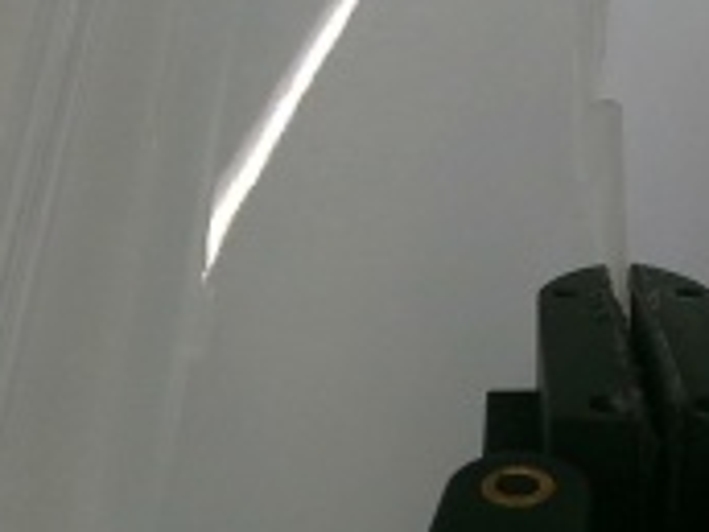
the point at [105, 39] observed depth (cm) ... 23.9
the point at [162, 200] ↔ the point at [397, 101] distance (cm) ... 5.8
the point at [43, 253] depth (from camera) (cm) ... 22.6
range to the point at [245, 327] (cm) ... 19.6
Distance (the point at [43, 253], the point at [228, 183]) (cm) ... 5.0
d(the point at [245, 327], the point at [216, 393]) (cm) ... 1.5
the point at [397, 101] depth (cm) ... 19.9
camera-to-point at [228, 183] distance (cm) ... 20.8
